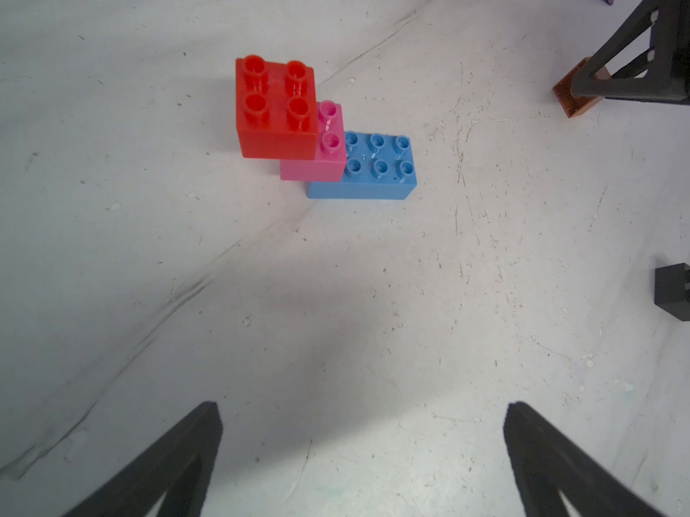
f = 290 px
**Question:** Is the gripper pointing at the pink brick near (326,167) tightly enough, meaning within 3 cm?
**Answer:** no

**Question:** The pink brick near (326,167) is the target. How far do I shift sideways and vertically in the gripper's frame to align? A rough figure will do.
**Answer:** 2 cm left, 6 cm up

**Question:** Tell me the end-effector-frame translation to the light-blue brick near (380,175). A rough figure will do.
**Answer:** 1 cm right, 5 cm up, 10 cm forward

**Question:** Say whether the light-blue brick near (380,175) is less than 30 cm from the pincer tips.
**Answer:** yes

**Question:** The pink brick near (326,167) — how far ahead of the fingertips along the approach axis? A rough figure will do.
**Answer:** 8 cm

